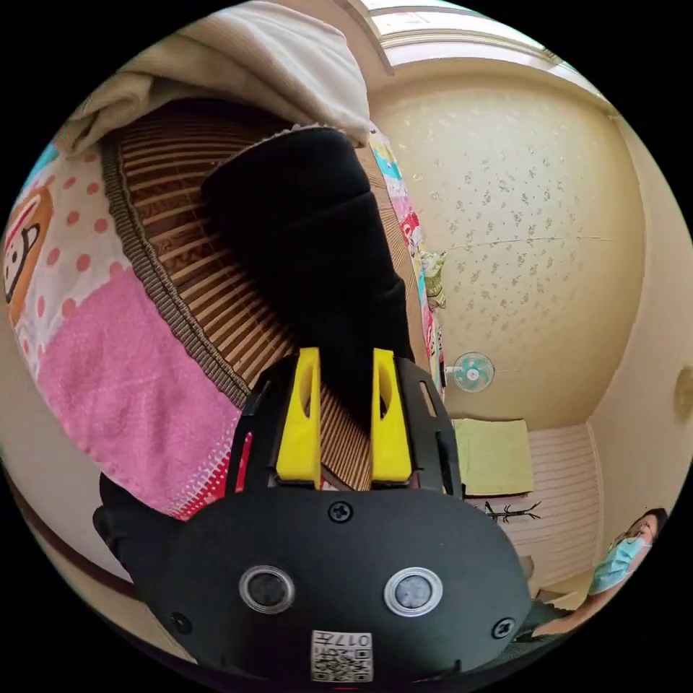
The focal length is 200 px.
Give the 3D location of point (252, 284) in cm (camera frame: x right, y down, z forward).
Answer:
(-8.0, -5.6, 14.7)

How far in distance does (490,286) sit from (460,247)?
1.451 ft

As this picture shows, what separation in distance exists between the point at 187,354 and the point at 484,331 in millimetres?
2194

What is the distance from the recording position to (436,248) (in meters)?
1.474

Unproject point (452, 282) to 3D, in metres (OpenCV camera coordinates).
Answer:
(0.901, -0.624, 1.597)

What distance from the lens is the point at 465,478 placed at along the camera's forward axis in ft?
6.277

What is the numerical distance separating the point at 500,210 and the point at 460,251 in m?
0.508

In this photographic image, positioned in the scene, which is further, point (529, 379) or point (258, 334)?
point (529, 379)

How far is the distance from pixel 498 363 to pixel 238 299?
245.5 cm

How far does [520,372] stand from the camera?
1.851 meters

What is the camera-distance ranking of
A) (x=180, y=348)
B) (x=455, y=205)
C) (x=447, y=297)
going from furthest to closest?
(x=447, y=297) → (x=455, y=205) → (x=180, y=348)

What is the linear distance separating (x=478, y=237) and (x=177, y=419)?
1921 mm

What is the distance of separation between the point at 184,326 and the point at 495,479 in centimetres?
297.7

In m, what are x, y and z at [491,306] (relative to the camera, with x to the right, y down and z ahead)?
(1.306, -0.434, 1.585)

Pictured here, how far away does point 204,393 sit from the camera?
4.26 inches

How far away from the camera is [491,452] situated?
206.5 cm

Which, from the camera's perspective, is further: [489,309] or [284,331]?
[489,309]

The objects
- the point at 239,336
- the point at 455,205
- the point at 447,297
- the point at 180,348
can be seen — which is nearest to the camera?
the point at 180,348

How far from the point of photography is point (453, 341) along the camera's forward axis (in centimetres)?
193.8

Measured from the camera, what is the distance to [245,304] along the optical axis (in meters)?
0.141

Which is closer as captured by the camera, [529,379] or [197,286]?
[197,286]

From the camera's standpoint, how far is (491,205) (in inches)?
42.95

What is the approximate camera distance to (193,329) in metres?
0.105
